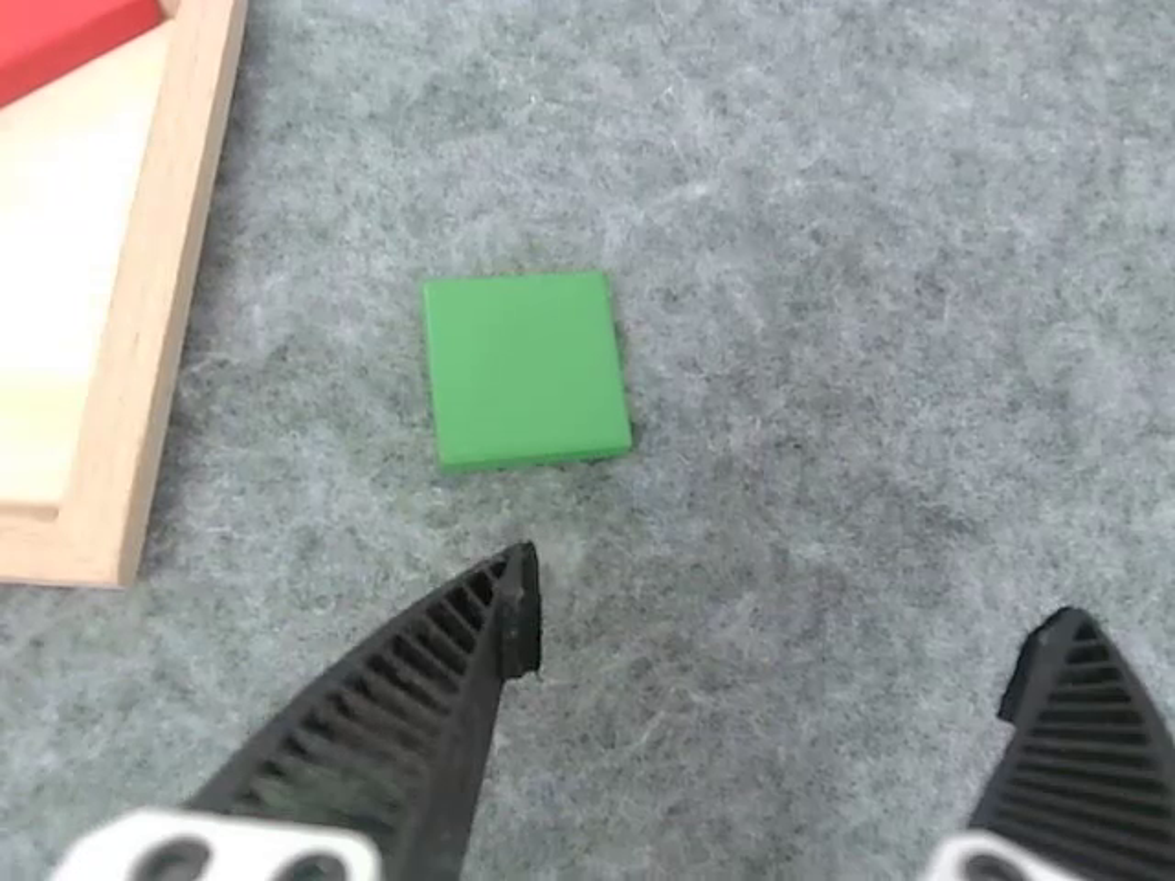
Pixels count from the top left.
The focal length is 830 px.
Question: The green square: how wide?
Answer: Approx. 3.6 cm

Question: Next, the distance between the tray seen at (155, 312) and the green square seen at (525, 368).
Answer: Approx. 6.5 cm

